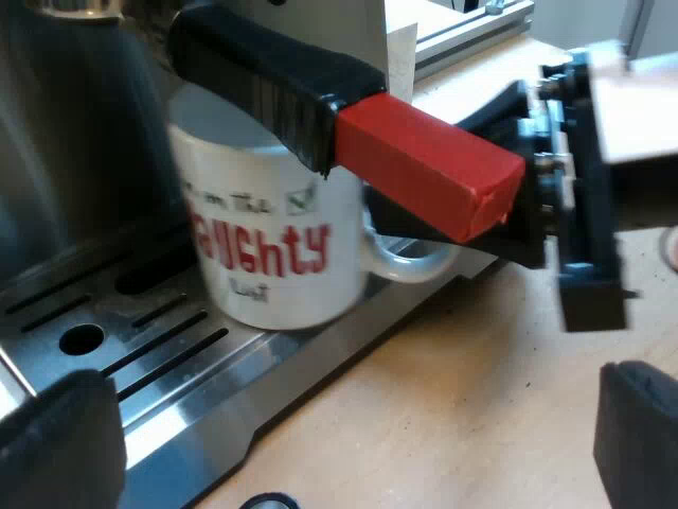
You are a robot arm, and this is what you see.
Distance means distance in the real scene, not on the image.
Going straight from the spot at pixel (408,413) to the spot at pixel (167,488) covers 12.4 cm.
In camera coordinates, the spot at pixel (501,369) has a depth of 35.3 cm.
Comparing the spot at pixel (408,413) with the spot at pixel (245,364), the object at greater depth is the spot at pixel (408,413).
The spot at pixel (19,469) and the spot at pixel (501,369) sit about 29.4 cm from each other.
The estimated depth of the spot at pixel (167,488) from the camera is 26.8 cm.
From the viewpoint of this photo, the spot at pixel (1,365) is 28.0 cm away.
